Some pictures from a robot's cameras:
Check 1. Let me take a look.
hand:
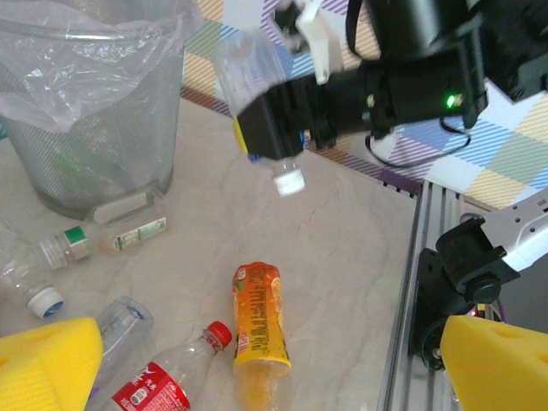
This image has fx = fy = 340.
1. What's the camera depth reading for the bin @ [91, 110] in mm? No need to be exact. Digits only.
344
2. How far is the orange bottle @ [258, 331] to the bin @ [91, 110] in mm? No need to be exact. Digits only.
291
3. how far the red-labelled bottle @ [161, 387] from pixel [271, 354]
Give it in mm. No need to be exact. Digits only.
111
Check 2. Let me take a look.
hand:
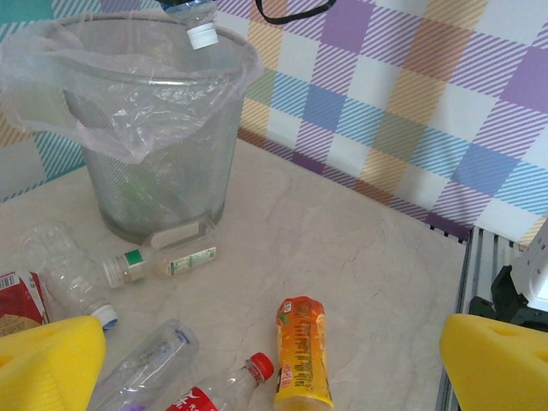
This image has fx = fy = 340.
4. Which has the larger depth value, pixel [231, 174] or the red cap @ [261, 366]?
pixel [231, 174]
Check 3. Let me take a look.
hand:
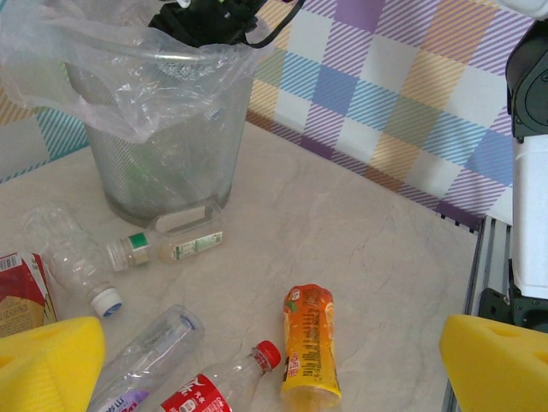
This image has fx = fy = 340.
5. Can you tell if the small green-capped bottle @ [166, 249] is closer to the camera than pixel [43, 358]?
No.
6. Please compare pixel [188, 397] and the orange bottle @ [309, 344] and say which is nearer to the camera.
pixel [188, 397]
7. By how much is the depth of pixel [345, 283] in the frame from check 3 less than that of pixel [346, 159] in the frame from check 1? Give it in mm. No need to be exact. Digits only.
290
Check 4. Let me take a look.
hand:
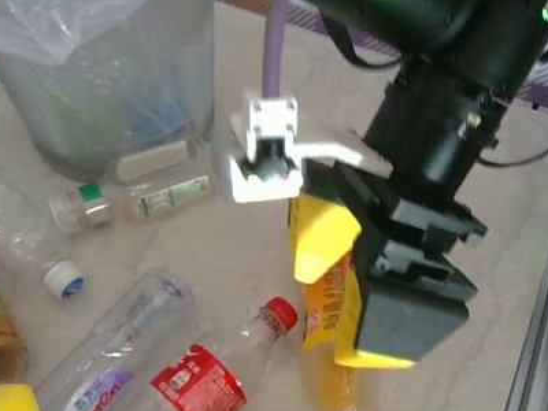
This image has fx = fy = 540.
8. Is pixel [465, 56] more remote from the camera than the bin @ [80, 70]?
No.
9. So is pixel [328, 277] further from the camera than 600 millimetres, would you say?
No.
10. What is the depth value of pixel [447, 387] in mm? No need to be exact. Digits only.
449
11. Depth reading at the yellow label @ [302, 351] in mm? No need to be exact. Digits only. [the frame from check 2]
376
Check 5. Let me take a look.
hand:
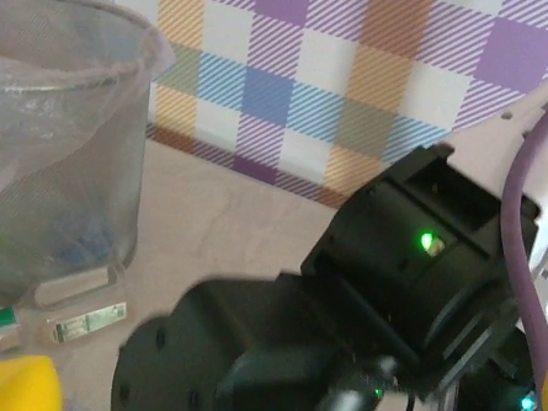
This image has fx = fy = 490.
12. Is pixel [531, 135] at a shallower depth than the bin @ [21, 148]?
Yes.
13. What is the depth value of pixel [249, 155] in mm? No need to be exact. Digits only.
902
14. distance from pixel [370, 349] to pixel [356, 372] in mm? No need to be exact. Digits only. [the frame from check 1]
40
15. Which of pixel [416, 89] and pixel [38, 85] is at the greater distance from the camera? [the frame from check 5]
pixel [416, 89]
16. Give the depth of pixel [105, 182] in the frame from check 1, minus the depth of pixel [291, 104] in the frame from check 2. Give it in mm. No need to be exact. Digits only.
-348
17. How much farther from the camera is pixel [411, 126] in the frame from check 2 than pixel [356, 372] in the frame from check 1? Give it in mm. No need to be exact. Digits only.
261
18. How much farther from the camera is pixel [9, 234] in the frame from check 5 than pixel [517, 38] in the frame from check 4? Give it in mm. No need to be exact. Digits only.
260
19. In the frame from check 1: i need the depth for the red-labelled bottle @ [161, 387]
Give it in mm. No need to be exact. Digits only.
309
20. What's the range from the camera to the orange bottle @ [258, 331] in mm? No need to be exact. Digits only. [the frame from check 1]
369
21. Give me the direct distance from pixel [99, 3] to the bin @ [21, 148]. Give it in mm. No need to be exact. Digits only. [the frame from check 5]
261
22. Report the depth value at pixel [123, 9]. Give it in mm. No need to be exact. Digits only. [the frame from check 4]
431
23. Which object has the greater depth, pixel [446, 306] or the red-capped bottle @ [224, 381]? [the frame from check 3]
pixel [446, 306]
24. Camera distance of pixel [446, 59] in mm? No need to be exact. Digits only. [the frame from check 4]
236
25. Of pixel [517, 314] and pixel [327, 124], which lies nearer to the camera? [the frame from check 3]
pixel [517, 314]
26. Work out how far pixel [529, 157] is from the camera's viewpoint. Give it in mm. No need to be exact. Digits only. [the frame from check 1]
646
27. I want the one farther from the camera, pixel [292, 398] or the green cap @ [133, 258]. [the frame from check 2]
green cap @ [133, 258]
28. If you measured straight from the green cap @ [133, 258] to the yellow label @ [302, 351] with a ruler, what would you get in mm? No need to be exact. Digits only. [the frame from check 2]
249
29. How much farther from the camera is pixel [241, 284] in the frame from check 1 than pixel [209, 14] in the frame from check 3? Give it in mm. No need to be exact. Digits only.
85
